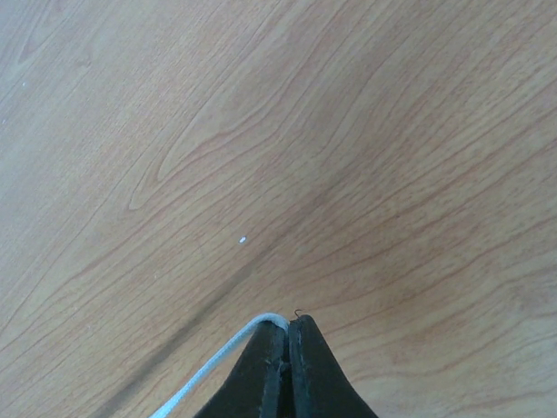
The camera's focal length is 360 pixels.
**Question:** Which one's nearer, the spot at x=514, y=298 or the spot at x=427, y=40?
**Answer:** the spot at x=514, y=298

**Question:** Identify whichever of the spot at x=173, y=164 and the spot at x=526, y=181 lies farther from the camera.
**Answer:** the spot at x=173, y=164

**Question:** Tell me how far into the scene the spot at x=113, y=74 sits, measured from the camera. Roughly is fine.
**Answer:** approximately 24 centimetres

